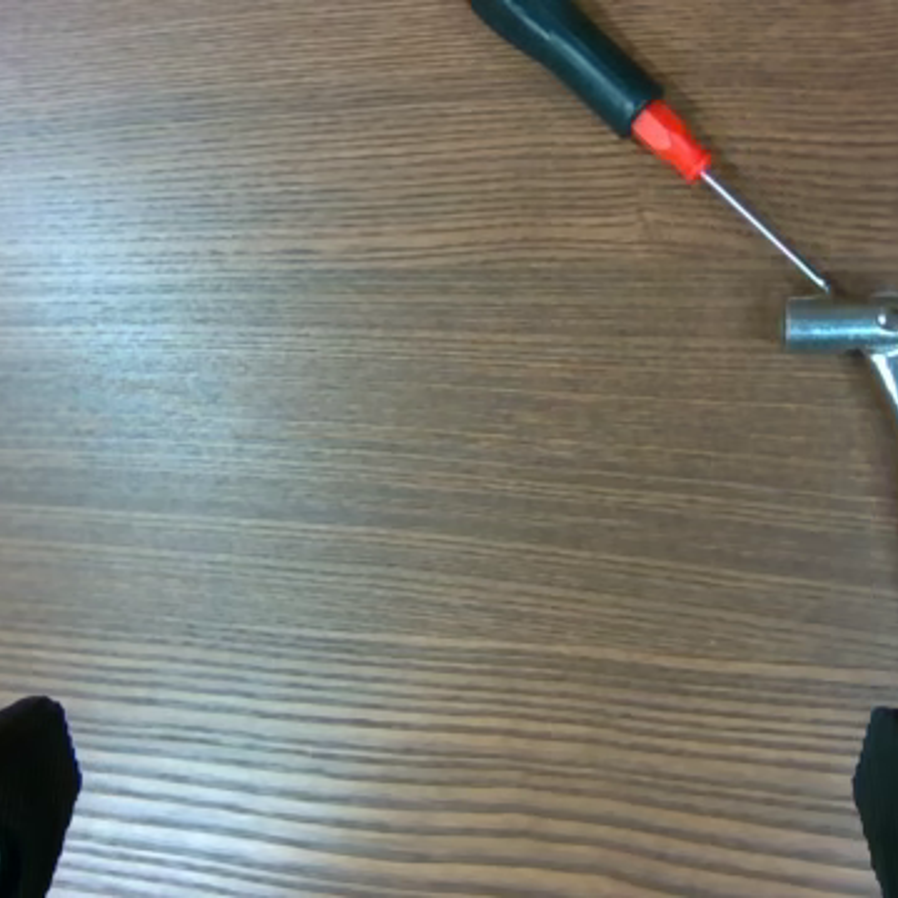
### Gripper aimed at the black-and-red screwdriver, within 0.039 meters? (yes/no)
no

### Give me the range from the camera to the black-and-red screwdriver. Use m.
0.226 meters

